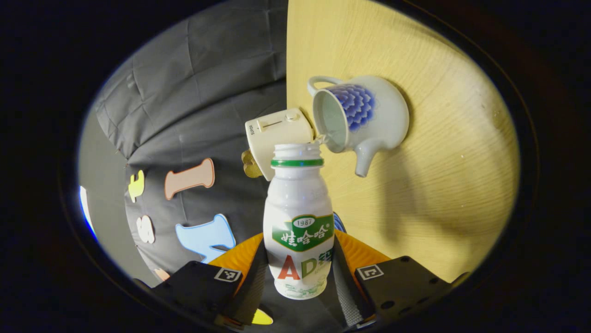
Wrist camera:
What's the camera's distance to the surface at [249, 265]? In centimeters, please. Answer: In this image, the depth of the surface at [249, 265] is roughly 8 cm.
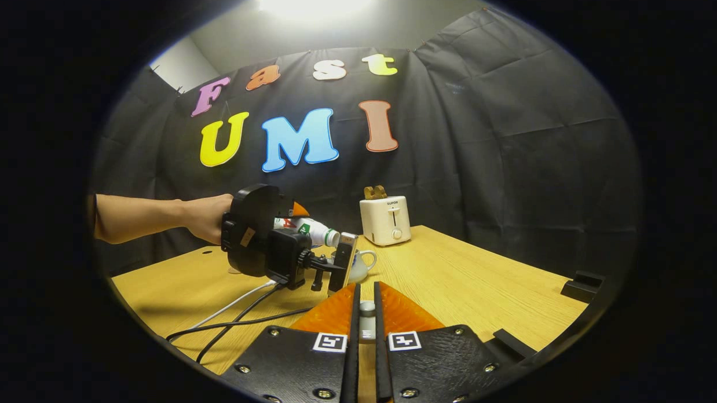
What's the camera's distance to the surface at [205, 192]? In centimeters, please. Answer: In this image, the depth of the surface at [205, 192] is roughly 70 cm.
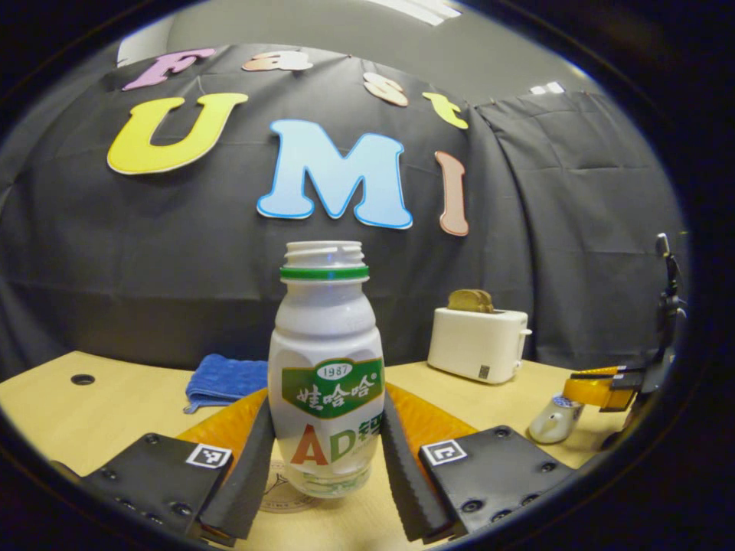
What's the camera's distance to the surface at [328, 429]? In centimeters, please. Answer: In this image, the depth of the surface at [328, 429] is roughly 8 cm.
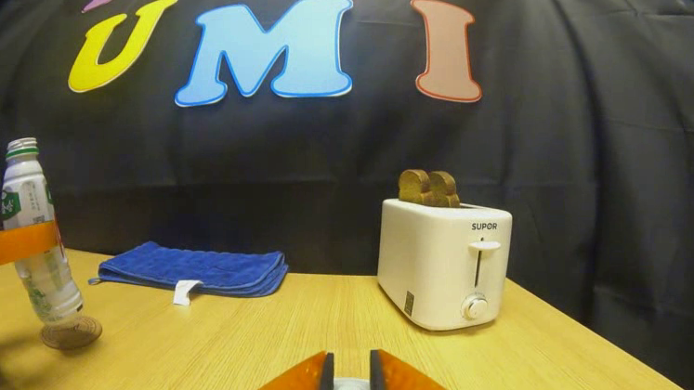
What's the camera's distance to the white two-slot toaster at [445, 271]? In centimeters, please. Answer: In this image, the depth of the white two-slot toaster at [445, 271] is roughly 30 cm.
